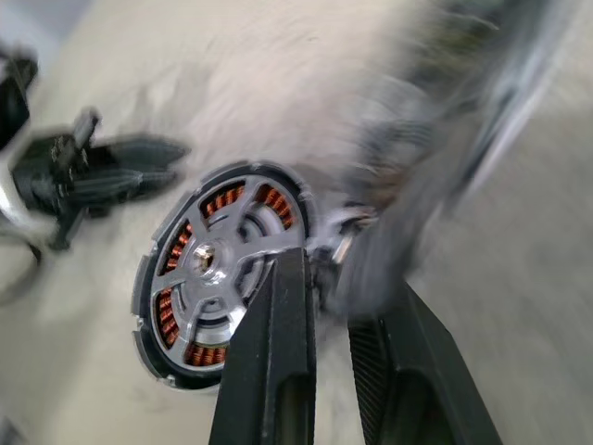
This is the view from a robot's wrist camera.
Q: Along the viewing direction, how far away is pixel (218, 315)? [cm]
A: 14.3 cm
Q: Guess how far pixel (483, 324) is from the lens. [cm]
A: 10.6 cm
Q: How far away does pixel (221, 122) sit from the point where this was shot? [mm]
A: 237 mm
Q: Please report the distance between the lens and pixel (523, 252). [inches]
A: 4.2 in
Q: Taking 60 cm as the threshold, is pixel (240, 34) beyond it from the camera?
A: Nope
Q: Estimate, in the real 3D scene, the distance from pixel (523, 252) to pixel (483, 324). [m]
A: 0.025 m
